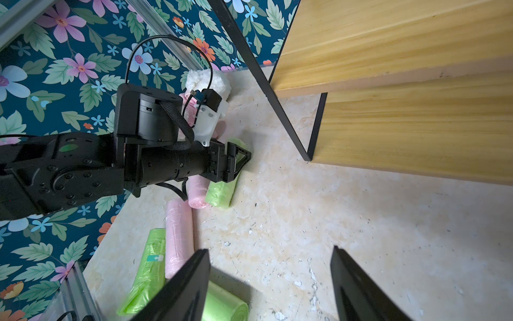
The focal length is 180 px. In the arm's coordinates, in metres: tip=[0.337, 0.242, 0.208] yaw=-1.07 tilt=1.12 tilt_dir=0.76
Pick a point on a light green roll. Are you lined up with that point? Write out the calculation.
Light green roll: at (225, 308)
Spot straight below the gripper: (334, 276)
Offset right in the picture ≈ -0.141 m
Offset up in the picture ≈ -0.035 m
Picture right, in the arm's axes = (cos(yaw), sin(yaw)) = (cos(-1.07), sin(-1.07)) = (0.480, -0.877)
Picture up, in the arm's axes = (-sin(yaw), cos(yaw)) = (0.877, 0.480)
Move = offset right × picture right + offset up × picture up = -0.141 × (0.480, -0.877) + (-0.035) × (0.877, 0.480) = (-0.098, 0.107) m
Goal = tip + move = (0.337, 0.242) + (-0.098, 0.107) = (0.239, 0.349) m
Distance to move = √((-0.098)² + 0.107²) = 0.145 m
Lined up (within 0.02 m)? 0.145 ≥ 0.02, so no
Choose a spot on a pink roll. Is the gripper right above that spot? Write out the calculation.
Pink roll: at (179, 216)
Spot straight below the gripper: (334, 276)
Offset right in the picture ≈ -0.278 m
Offset up in the picture ≈ 0.095 m
Picture right, in the arm's axes = (cos(yaw), sin(yaw)) = (cos(-1.07), sin(-1.07)) = (0.480, -0.877)
Picture up, in the arm's axes = (-sin(yaw), cos(yaw)) = (0.877, 0.480)
Move = offset right × picture right + offset up × picture up = -0.278 × (0.480, -0.877) + 0.095 × (0.877, 0.480) = (-0.050, 0.289) m
Goal = tip + move = (0.337, 0.242) + (-0.050, 0.289) = (0.287, 0.531) m
Distance to move = √((-0.050)² + 0.289²) = 0.293 m
Lined up (within 0.02 m)? 0.293 ≥ 0.02, so no
